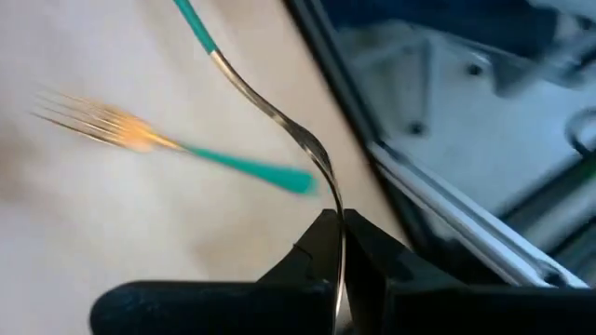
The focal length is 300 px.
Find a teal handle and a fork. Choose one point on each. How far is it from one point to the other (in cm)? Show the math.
Teal handle: at (294, 180), depth ≈ 21.8 cm
Fork: at (94, 119), depth ≈ 18.7 cm
Difference in the image plane ≈ 13.1 cm
Depth difference = 21.8 − 18.7 = 3.1 cm
Distance = √(difference in the image plane² + depth difference²) = √(13.1² + 3.1²) = 13.5 cm
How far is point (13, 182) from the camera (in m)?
0.17
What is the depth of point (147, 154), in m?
0.19
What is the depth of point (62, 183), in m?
0.18
